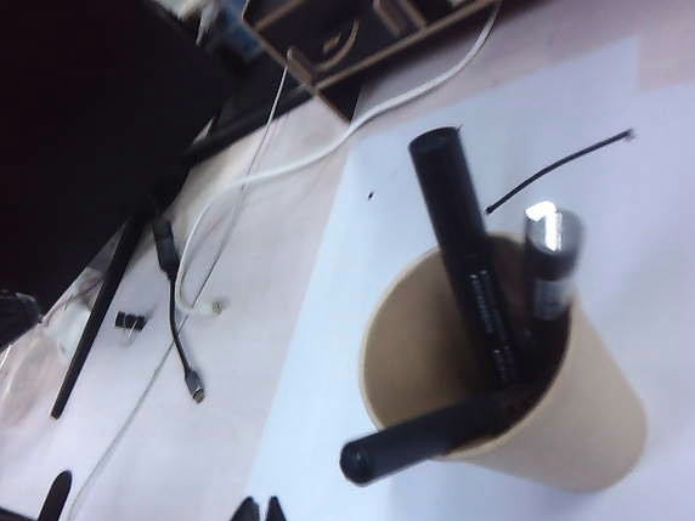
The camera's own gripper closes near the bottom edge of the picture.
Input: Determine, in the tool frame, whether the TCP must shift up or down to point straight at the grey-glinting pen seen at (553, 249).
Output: The gripper should go up.
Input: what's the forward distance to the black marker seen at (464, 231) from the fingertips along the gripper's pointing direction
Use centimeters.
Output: Around 8.9 centimeters forward.
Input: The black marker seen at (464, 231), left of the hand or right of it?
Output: Right, no doubt.
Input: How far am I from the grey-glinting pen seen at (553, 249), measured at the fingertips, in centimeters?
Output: About 8.2 centimeters.
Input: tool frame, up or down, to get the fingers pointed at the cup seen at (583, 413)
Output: It's down in the gripper's frame.
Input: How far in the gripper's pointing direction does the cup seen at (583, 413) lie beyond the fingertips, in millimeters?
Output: It's 56 millimeters.
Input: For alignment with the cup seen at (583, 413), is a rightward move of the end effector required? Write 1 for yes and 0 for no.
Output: 1
